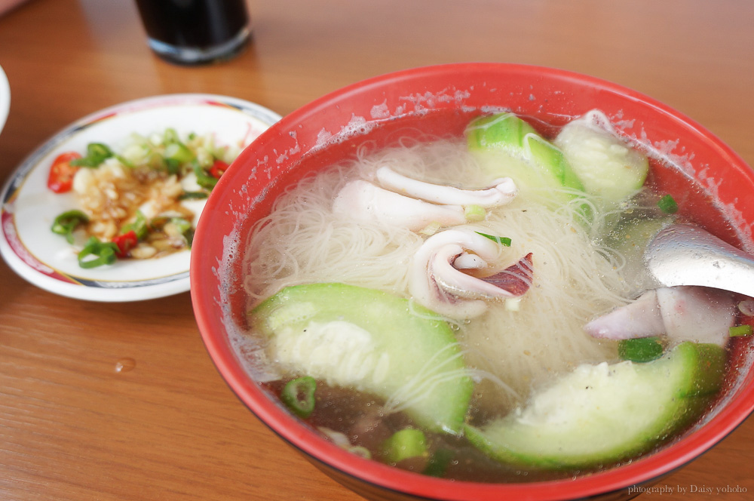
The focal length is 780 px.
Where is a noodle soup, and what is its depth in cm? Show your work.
Location: (480, 303)
Endpoints: (246, 288), (744, 318)
Apparent span = sqrt((744 - 246)^2 + (318 - 288)^2) = 499 px
True span: about 15.7 cm
Depth = focal length * true span / apparent span = 780 * 15.7 / 499 = 24.5 cm
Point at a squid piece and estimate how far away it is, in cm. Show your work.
Location: (672, 316)
Endpoints: (584, 327), (735, 310)
Apparent span = sqrt((735 - 584)^2 + (327 - 310)^2) = 152 px
True span: about 4.6 cm
Depth = focal length * true span / apparent span = 780 * 4.6 / 152 = 23.6 cm
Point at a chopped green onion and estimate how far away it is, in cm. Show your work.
Location: (640, 349)
Endpoints: (617, 350), (664, 348)
Apparent span = sqrt((664 - 617)^2 + (350 - 348)^2) = 47 px
True span: about 1.4 cm
Depth = focal length * true span / apparent span = 780 * 1.4 / 47 = 23.2 cm
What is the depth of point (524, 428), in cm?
21.8
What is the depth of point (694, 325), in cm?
23.6
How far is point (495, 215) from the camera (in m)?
0.276
